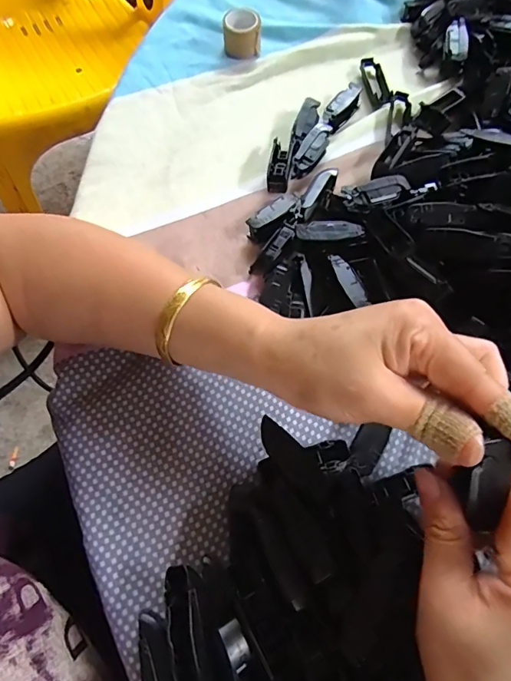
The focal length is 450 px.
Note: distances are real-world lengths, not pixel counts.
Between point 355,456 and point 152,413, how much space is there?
13.2 centimetres

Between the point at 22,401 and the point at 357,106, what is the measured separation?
1.036 m

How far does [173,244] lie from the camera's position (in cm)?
34.2

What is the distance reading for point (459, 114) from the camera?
0.389 metres

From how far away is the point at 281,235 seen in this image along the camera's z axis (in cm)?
32.7

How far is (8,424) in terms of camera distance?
109.9 centimetres

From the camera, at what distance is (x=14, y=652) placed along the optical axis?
237 mm

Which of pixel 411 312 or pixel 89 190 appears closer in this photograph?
pixel 411 312

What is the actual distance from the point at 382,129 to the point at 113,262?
264 millimetres

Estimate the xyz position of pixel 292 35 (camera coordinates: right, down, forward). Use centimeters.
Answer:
(3.5, -29.0, 42.4)

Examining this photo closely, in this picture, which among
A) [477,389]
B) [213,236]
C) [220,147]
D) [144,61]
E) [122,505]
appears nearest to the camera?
[477,389]

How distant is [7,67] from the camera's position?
1082mm

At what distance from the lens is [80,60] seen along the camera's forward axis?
3.638 ft

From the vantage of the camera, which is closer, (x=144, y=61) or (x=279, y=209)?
(x=279, y=209)

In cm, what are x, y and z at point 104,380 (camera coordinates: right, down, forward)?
(-10.1, 2.7, 30.6)

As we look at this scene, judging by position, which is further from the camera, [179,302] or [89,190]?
[89,190]

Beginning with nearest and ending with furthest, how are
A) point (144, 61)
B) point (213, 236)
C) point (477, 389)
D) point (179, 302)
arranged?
point (477, 389)
point (179, 302)
point (213, 236)
point (144, 61)

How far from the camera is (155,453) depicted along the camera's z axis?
0.289 metres

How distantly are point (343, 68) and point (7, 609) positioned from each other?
47.7 cm

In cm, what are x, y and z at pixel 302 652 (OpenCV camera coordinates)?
(2.3, 15.4, 22.5)

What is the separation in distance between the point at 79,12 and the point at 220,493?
1301 mm

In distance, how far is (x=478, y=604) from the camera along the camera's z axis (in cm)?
18.1

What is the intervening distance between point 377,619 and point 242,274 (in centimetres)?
22.4
